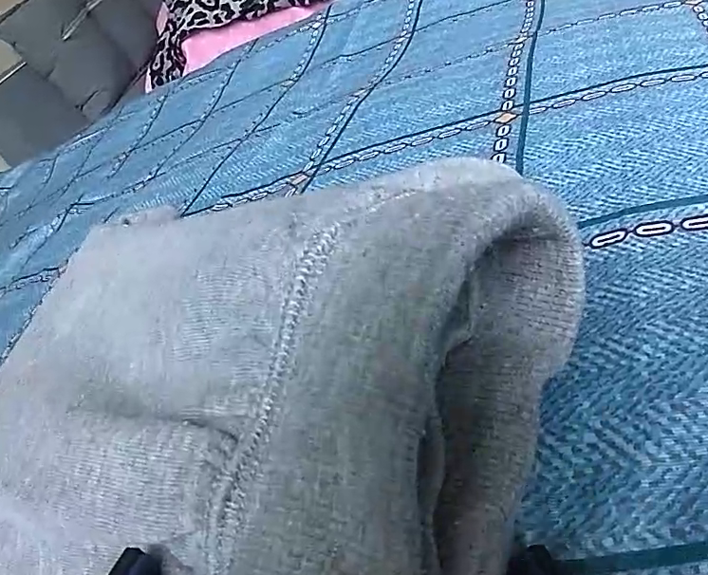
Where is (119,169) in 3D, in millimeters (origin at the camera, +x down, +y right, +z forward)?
(-157, -287, 681)

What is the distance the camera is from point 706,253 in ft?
0.50

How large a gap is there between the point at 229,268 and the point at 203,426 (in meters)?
0.04

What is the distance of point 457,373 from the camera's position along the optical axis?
11.6 centimetres

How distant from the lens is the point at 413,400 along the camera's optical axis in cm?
9.6

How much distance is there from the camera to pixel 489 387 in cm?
11.6

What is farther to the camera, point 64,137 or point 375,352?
point 64,137

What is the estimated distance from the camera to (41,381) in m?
0.17

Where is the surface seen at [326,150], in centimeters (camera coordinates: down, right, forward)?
(-9.1, -1.7, 37.8)

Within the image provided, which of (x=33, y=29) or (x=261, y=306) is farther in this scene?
(x=33, y=29)

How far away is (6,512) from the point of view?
142mm

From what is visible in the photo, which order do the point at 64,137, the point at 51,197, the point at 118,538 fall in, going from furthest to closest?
the point at 64,137 > the point at 51,197 > the point at 118,538

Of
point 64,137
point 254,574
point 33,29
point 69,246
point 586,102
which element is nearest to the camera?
point 254,574

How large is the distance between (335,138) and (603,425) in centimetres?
30.5

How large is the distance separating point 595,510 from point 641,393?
0.102 feet

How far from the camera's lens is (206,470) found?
0.346 feet

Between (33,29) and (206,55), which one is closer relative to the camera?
(206,55)

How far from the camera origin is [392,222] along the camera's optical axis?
4.54 inches

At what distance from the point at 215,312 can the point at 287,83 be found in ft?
1.68

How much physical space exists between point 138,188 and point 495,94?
388mm

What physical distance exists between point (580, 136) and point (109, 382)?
217 millimetres

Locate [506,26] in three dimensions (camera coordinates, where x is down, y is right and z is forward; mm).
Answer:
(-218, 123, 434)

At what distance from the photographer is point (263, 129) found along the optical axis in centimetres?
50.1
